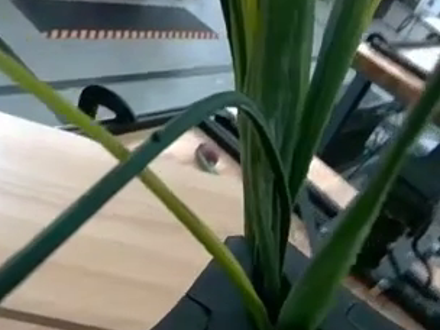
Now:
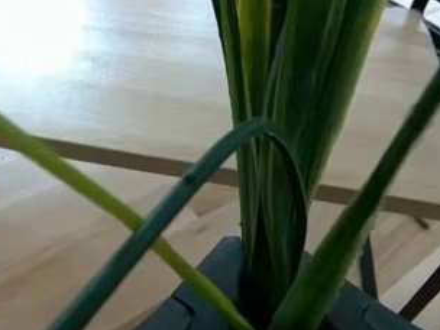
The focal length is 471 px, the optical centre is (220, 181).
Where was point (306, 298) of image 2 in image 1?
on the gripper
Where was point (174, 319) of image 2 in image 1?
on the gripper
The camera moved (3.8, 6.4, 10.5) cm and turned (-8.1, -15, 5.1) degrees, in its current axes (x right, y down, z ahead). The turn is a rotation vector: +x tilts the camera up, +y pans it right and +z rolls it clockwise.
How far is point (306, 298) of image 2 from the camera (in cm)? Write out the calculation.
Same point in image 1: it moves with the camera, so can't triangulate
Estimated depth ≈ 7.4 cm
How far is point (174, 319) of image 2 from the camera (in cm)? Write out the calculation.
Same point in image 1: it moves with the camera, so can't triangulate
Estimated depth ≈ 6.8 cm
